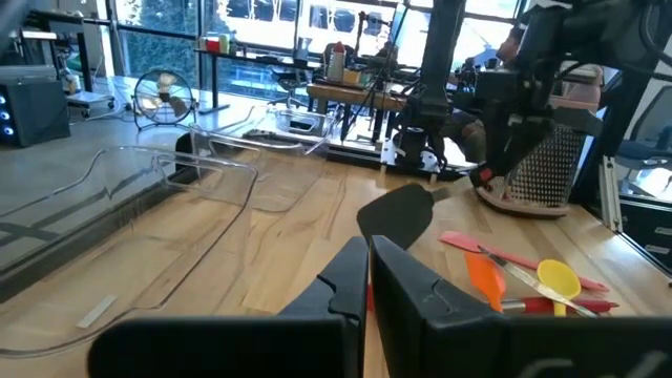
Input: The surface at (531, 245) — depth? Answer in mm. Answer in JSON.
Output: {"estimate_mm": 513}
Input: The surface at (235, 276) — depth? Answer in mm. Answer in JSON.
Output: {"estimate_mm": 360}
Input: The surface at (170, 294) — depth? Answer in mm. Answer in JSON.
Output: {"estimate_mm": 323}
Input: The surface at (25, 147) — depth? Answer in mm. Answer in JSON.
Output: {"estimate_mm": 3002}
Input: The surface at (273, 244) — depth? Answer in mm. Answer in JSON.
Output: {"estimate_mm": 425}
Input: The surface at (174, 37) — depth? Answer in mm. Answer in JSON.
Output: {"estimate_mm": 4303}
